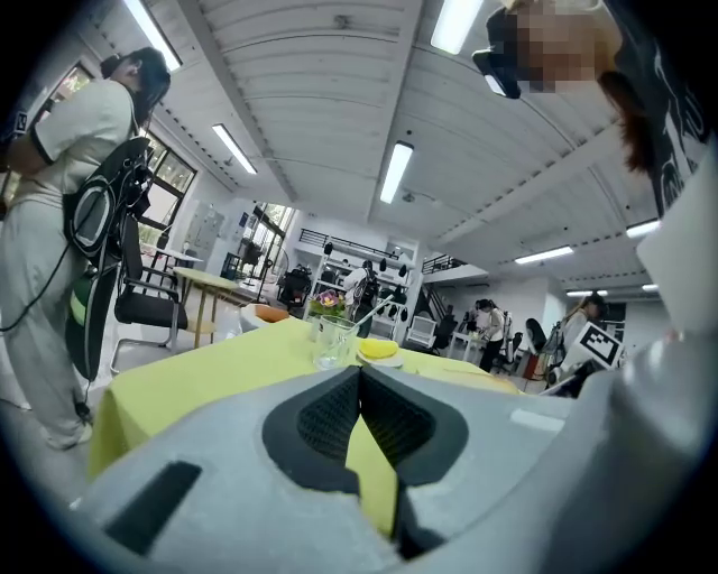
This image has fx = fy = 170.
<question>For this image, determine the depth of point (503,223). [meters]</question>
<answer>2.41</answer>
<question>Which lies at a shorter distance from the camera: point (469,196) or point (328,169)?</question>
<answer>point (469,196)</answer>
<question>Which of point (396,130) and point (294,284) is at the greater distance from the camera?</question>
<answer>point (294,284)</answer>
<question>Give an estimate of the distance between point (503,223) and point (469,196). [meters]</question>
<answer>0.92</answer>
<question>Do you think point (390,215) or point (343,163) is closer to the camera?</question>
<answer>point (343,163)</answer>
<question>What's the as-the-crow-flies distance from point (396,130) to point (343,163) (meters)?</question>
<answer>1.06</answer>
